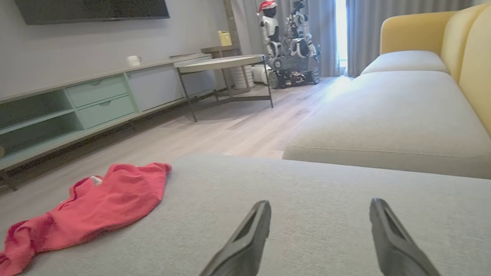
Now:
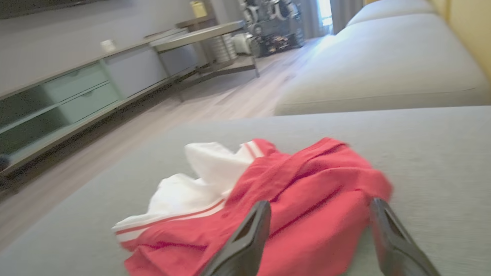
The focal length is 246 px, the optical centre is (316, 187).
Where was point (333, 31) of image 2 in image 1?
[348, 73]
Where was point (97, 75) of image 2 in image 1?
[118, 87]
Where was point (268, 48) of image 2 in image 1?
[285, 81]
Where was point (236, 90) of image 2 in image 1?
[249, 117]
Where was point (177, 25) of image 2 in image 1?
[202, 50]
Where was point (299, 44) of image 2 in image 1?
[314, 81]
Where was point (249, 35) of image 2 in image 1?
[268, 67]
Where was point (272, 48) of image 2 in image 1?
[288, 82]
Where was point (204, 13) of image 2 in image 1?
[229, 43]
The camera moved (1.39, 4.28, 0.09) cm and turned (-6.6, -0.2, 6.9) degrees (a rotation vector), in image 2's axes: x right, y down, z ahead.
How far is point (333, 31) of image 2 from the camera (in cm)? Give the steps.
In image 1: (348, 73)
Lens distortion: small
Corrected for the turn = (348, 73) rotated by (6.6, 0.2, -6.9) degrees = (334, 33)
Disparity in y = 33 - 31 = 2 px, too small to triangulate
Depth by eye ≈ 343.5 cm
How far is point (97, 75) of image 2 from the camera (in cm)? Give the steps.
In image 1: (118, 87)
Lens distortion: too large to triangulate
Depth by eye ≈ 181.6 cm
